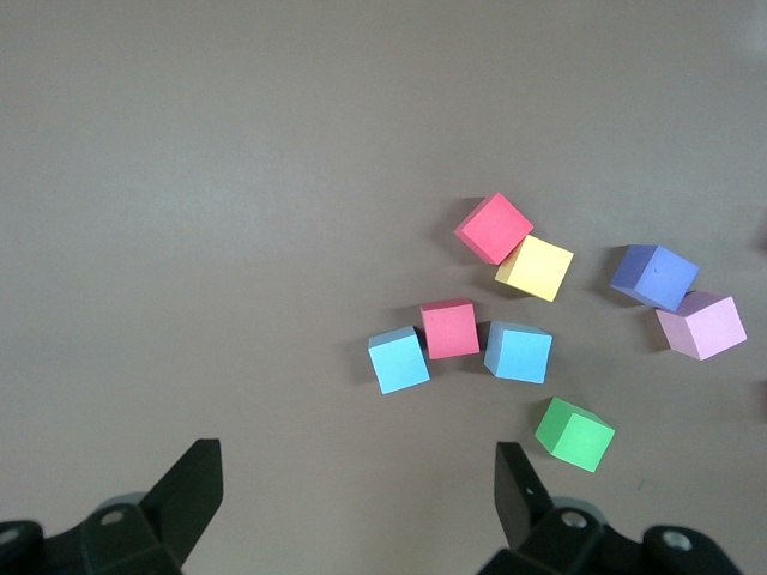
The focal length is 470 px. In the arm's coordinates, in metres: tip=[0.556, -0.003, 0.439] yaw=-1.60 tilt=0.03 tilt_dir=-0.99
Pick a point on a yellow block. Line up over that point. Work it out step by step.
Yellow block: at (533, 268)
Where the gripper would land: (373, 315)
Error right in the image ≈ 0.192 m
Error up in the image ≈ 0.058 m
Image right, in the arm's axes = (cos(yaw), sin(yaw)) = (cos(-1.60), sin(-1.60)) = (-0.029, -1.000)
Image up, in the arm's axes = (-sin(yaw), cos(yaw)) = (1.000, -0.029)
Move = error right × image right + error up × image up = 0.192 × (-0.029, -1.000) + 0.058 × (1.000, -0.029) = (0.052, -0.194) m
Target = tip + move = (0.556, -0.003) + (0.052, -0.194) = (0.608, -0.197) m
Distance to move = √(0.052² + (-0.194)²) = 0.201 m
Lined up before the move (within 0.02 m)? 0.201 ≥ 0.02, so no
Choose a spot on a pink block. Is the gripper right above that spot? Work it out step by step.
Pink block: at (494, 228)
Where the gripper would land: (373, 315)
Error right in the image ≈ 0.144 m
Error up in the image ≈ 0.106 m
Image right, in the arm's axes = (cos(yaw), sin(yaw)) = (cos(-1.60), sin(-1.60)) = (-0.029, -1.000)
Image up, in the arm's axes = (-sin(yaw), cos(yaw)) = (1.000, -0.029)
Move = error right × image right + error up × image up = 0.144 × (-0.029, -1.000) + 0.106 × (1.000, -0.029) = (0.102, -0.147) m
Target = tip + move = (0.556, -0.003) + (0.102, -0.147) = (0.658, -0.150) m
Distance to move = √(0.102² + (-0.147)²) = 0.179 m
Lined up (within 0.02 m)? 0.179 ≥ 0.02, so no
